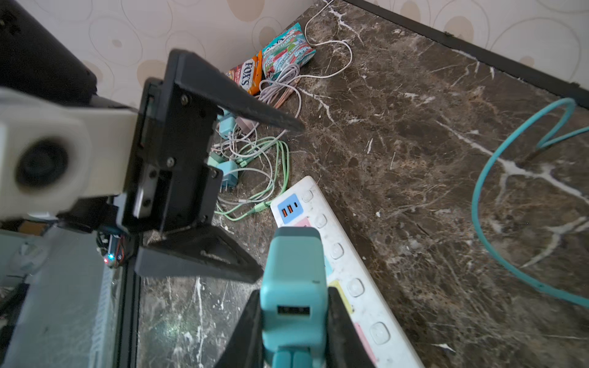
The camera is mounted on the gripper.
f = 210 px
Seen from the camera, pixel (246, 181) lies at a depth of 41.1 centimetres.
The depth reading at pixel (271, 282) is 7.7 centimetres.
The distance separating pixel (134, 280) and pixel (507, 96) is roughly 70.7 centimetres.
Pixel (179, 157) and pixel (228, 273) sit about 8.1 centimetres from each other.
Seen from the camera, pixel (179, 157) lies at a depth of 14.4 centimetres.
